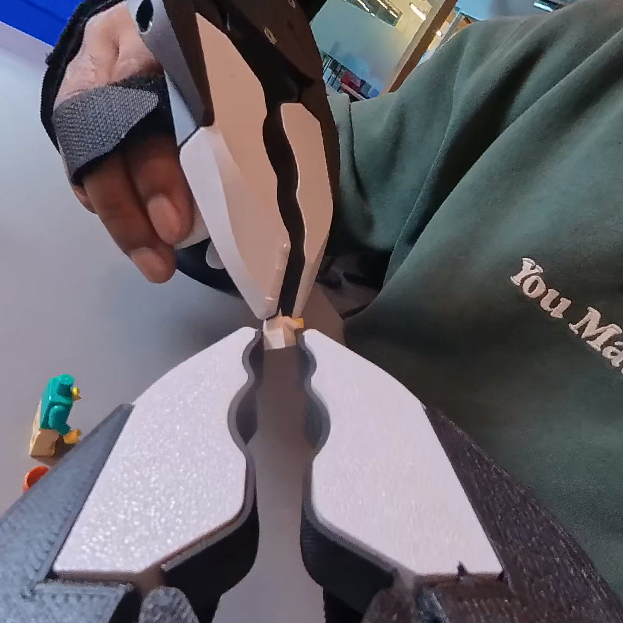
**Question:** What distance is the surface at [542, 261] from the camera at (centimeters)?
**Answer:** 26.7 centimeters

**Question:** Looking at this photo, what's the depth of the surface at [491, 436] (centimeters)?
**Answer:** 25.8 centimeters

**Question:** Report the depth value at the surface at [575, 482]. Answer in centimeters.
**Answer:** 22.5 centimeters

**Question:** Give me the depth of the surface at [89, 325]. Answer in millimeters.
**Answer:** 220 millimeters

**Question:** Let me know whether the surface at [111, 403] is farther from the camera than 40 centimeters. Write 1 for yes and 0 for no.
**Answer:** 0

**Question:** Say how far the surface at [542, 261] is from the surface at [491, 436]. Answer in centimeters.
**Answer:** 10.4 centimeters

